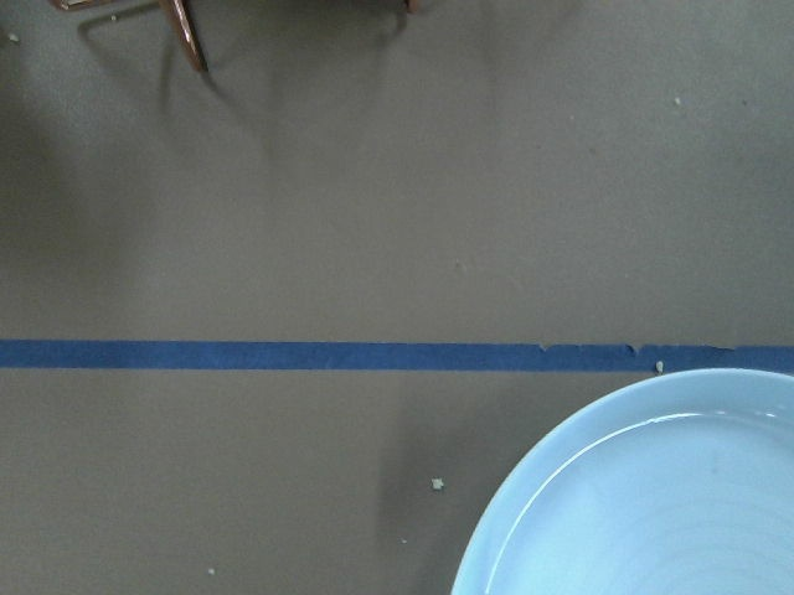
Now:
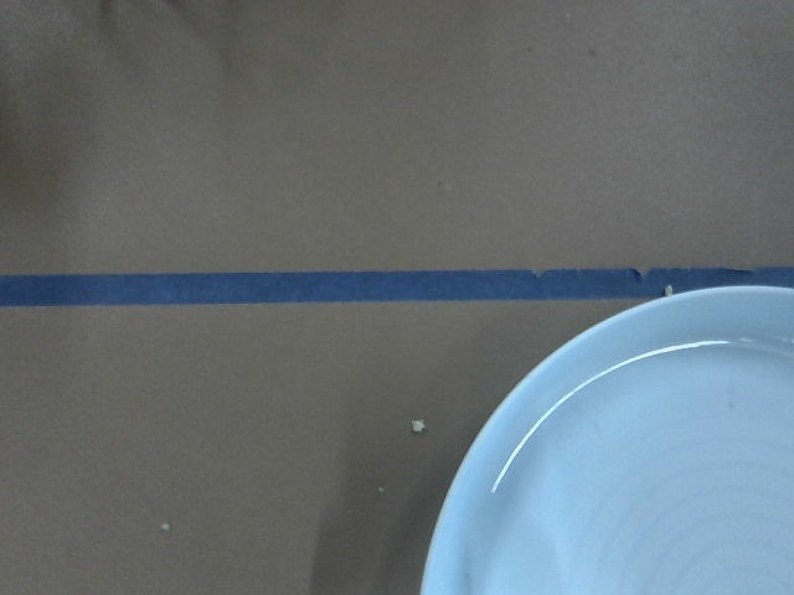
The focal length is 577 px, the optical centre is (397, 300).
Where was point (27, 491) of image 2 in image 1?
[87, 538]
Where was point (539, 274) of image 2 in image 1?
[545, 348]
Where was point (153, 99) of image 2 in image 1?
[205, 184]
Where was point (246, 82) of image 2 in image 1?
[288, 171]
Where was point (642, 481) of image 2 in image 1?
[635, 538]
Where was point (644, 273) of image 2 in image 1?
[638, 349]
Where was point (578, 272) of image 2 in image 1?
[580, 347]
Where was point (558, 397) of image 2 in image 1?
[562, 461]
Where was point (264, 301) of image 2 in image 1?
[302, 368]
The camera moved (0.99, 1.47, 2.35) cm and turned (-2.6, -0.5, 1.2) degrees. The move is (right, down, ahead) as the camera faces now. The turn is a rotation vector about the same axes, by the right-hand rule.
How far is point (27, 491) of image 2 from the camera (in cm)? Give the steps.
In image 1: (87, 538)
Lens distortion: small
With the camera's turn undone = (87, 538) rotated by (2.6, 0.5, -1.2) degrees = (103, 513)
Disparity in x = 103 - 27 = 76 px
Pixels from centre = 103 - 397 = -294 px
Depth = (focal length · move right - pixels from centre · move ahead) / disparity = (577 · 0.99 - (-294) · 2.35) / 76 = (571.23 - (-690.9)) / 76 = 1262.13 / 76 = 16.6 cm
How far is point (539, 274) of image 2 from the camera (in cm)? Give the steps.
In image 1: (545, 348)
Lens distortion: small
With the camera's turn undone = (545, 348) rotated by (2.6, 0.5, -1.2) degrees = (551, 319)
Disparity in y = 319 - 274 = 45 px
Pixels from centre = 319 - 300 = 19 px
Depth = (focal length · move down - pixels from centre · move ahead) / disparity = (577 · 1.47 - 19 · 2.35) / 45 = (848.19 - 44.65) / 45 = 803.54 / 45 = 17.9 cm
